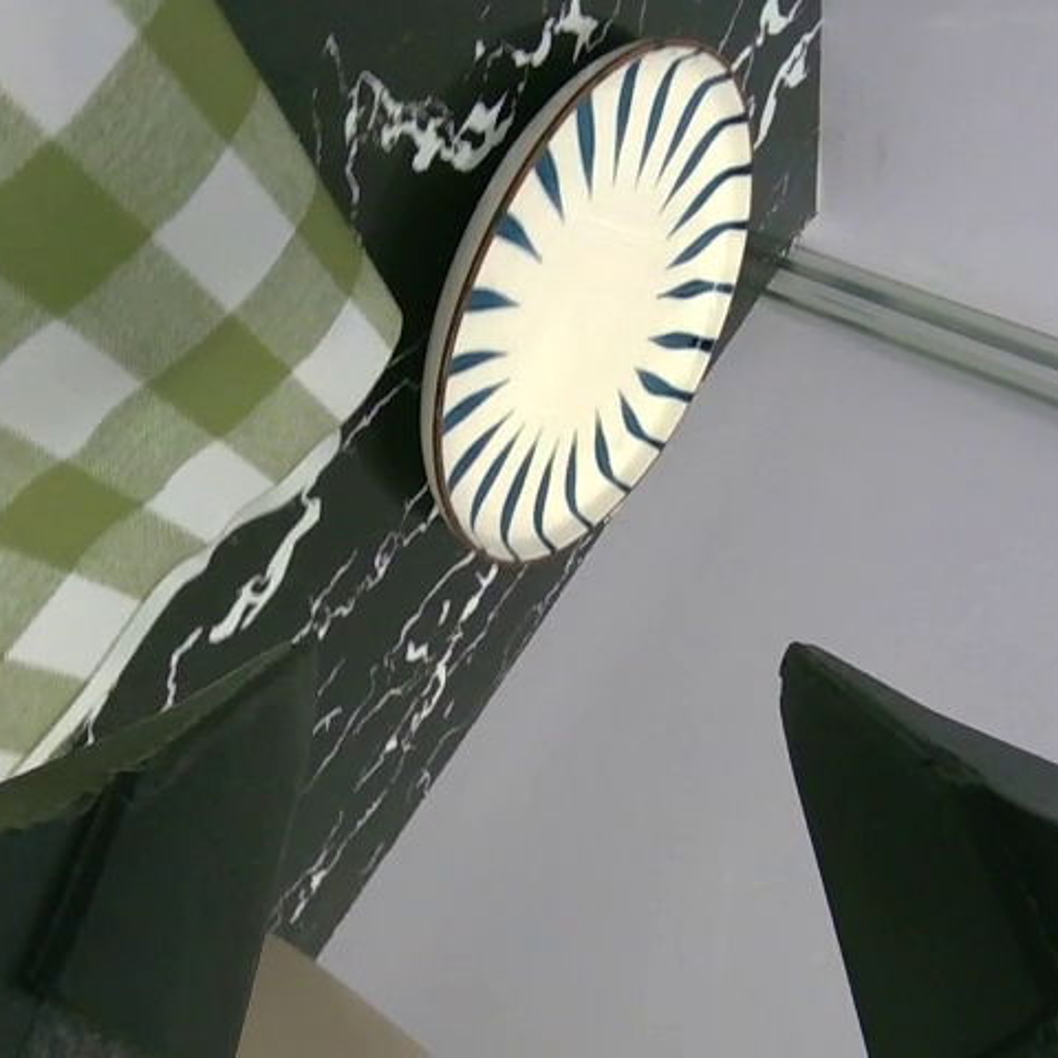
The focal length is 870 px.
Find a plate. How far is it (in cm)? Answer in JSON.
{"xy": [589, 287], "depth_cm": 32.6}
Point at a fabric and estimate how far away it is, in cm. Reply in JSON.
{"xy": [113, 309], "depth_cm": 16.9}
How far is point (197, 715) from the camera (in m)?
0.105
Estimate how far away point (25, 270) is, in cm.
15.3
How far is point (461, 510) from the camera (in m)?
0.318
